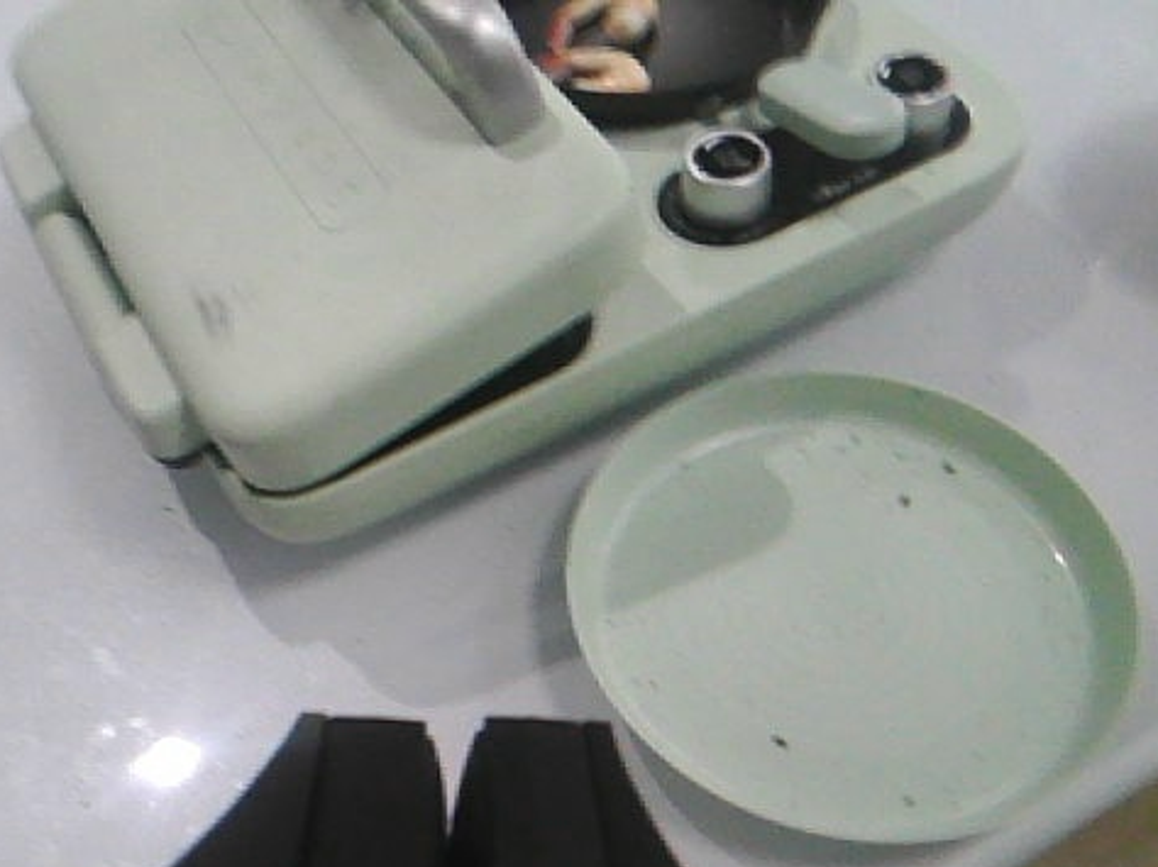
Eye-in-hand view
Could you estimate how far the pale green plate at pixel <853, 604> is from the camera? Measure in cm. 42 centimetres.
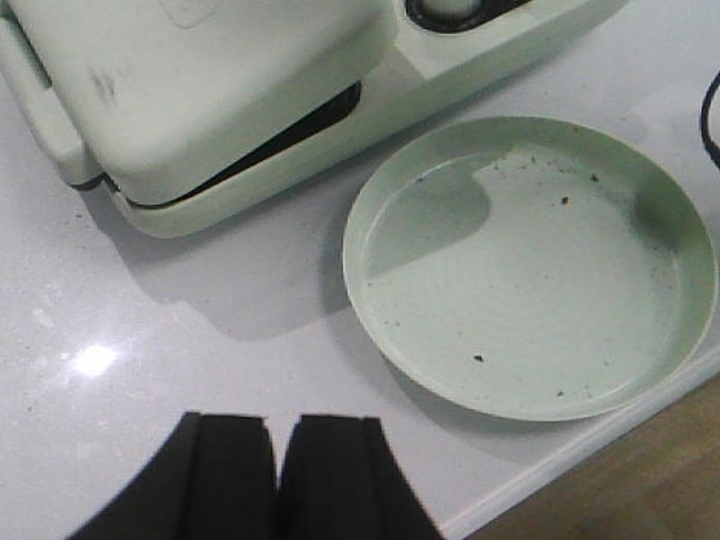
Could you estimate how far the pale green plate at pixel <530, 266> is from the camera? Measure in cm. 40 centimetres.
